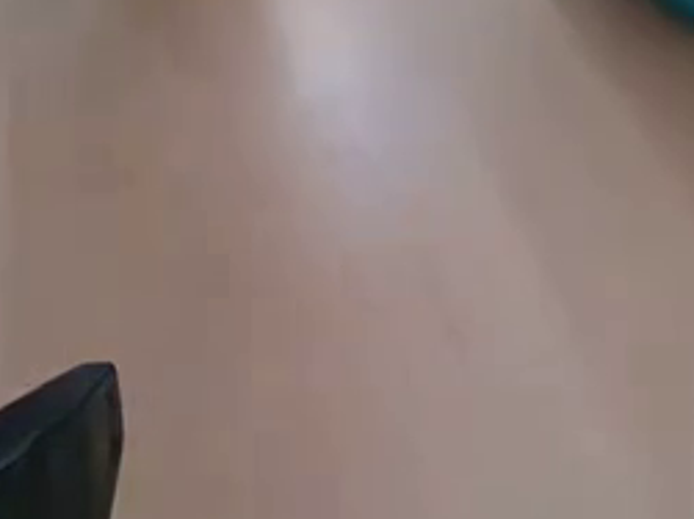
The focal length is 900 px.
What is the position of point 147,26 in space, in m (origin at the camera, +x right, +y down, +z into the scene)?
(-0.072, -0.084, 0.324)

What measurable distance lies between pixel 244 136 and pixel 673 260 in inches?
5.17

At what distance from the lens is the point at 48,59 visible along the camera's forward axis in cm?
31.6

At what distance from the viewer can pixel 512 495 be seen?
19.5 cm

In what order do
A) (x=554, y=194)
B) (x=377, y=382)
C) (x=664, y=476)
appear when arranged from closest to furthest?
(x=664, y=476), (x=377, y=382), (x=554, y=194)

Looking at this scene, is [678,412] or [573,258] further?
[573,258]

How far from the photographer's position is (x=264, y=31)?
314 mm

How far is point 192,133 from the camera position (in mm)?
283

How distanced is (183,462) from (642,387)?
108 mm

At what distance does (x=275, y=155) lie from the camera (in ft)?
0.895

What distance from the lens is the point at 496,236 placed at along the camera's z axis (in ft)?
0.799

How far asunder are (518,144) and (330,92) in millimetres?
64

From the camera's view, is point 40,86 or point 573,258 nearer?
point 573,258

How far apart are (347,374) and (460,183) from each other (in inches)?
2.76

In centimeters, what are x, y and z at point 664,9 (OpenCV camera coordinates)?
(10.6, -8.3, 29.9)

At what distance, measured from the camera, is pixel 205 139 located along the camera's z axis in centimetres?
28.0

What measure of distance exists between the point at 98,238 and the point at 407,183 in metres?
0.090

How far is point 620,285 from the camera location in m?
0.229

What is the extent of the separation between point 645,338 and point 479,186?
0.213 feet

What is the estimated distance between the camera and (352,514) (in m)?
0.196

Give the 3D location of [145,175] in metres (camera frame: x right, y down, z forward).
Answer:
(-0.061, -0.026, 0.273)

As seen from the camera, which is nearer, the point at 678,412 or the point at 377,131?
the point at 678,412

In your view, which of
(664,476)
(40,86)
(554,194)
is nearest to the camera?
(664,476)
